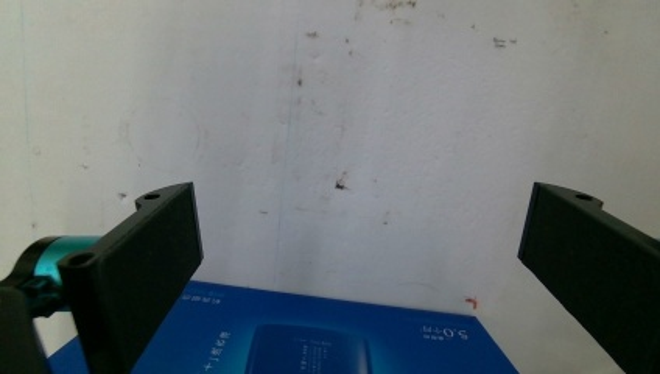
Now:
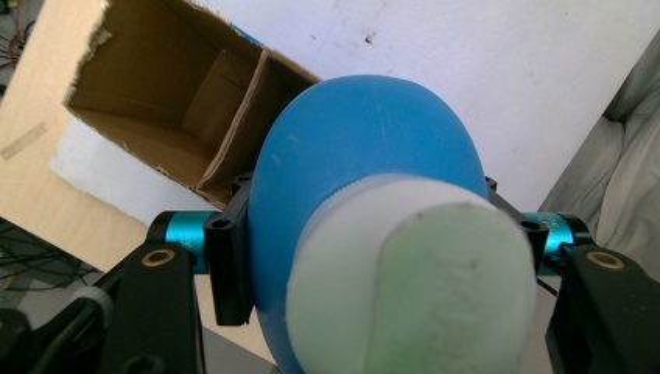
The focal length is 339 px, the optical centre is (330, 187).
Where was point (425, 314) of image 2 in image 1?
moved
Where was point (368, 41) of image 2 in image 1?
[340, 187]
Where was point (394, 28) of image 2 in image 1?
[369, 155]
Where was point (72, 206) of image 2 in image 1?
out of view
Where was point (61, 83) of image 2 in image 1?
out of view
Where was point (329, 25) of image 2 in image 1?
[278, 189]
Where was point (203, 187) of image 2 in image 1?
out of view
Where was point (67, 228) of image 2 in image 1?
out of view
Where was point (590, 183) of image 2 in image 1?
out of view
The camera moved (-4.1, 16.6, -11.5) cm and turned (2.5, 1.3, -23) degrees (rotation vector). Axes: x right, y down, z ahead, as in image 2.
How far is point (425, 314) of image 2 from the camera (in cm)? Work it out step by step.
Match in image 1: it moved, so can't triangulate
Depth ≈ 5.4 cm
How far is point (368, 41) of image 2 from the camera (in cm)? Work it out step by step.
Match in image 1: (340, 187)
Lens distortion: small
Without the rotation = (340, 187) rotated by (-2.5, -1.3, 23) degrees = (329, 204)
Disparity in y = 204 - 41 = 163 px
Pixels from centre = 204 - 187 = 17 px
Depth = (focal length × move down - pixels from centre × move ahead) / disparity = (339 × 16.6 - 17 × (-11.5)) / 163 = (5627.4 - (-195.5)) / 163 = 5822.9 / 163 = 35.7 cm
